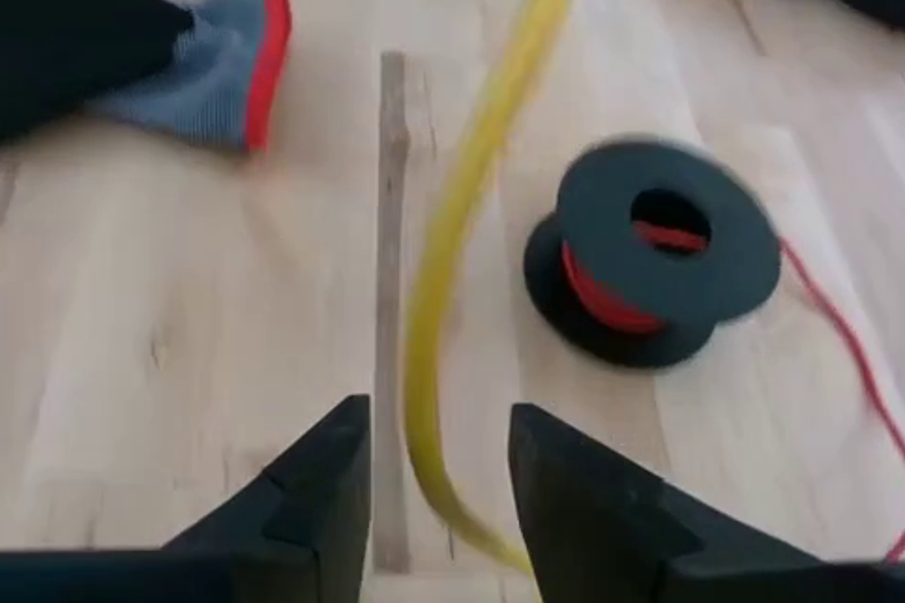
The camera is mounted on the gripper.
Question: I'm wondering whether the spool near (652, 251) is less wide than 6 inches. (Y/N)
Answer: Y

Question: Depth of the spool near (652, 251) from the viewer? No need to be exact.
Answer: 17 centimetres

